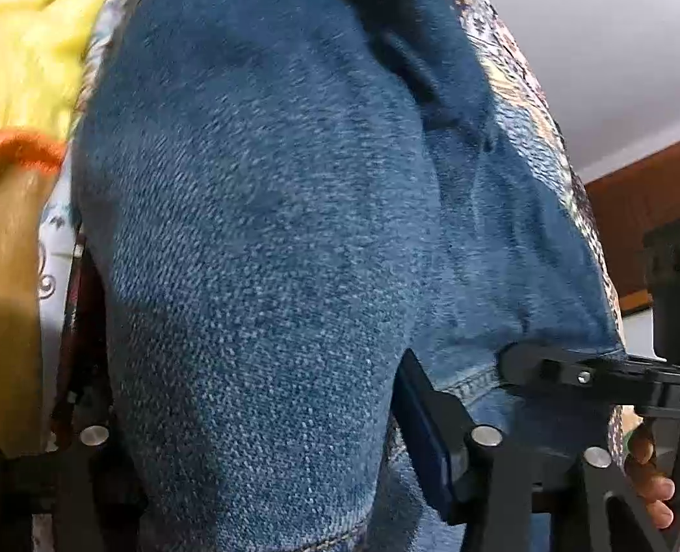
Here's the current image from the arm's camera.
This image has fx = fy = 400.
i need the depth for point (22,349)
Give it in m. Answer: 0.071 m.
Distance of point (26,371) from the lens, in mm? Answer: 72 mm.
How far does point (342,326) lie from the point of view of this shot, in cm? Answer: 7.4 cm.
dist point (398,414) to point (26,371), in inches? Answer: 3.6 in.
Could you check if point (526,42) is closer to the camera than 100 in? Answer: Yes.
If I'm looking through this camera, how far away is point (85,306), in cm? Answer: 9.0 cm.
